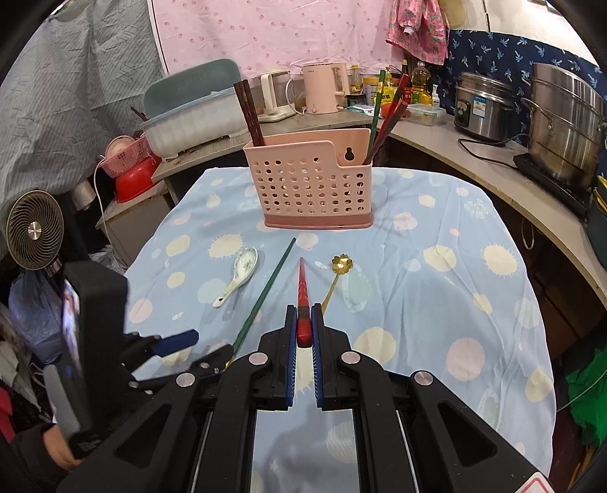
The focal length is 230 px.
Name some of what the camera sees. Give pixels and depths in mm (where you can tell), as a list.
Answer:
- caddy (309, 182): 334 mm
- red chopstick (304, 292)

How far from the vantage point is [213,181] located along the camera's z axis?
1.849ft

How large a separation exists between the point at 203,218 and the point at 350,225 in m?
0.30

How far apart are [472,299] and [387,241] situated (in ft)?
0.51

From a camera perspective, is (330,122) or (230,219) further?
(330,122)

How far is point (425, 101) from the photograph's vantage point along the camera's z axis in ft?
2.72

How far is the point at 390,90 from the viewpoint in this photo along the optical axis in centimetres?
80.9

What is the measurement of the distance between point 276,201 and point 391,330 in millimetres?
261

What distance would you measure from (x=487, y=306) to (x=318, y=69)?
0.97m

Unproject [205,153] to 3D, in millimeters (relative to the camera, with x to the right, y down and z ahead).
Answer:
(-324, -331, 664)

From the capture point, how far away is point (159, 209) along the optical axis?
735mm

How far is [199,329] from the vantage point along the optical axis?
27.6 centimetres

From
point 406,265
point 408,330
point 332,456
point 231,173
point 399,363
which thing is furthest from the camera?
point 231,173

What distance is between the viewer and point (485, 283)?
25.0cm

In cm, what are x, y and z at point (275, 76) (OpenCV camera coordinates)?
(-11.8, -71.7, 73.5)

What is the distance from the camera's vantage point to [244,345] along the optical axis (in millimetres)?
253

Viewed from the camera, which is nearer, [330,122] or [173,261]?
[173,261]

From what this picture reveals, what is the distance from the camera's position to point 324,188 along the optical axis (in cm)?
33.7
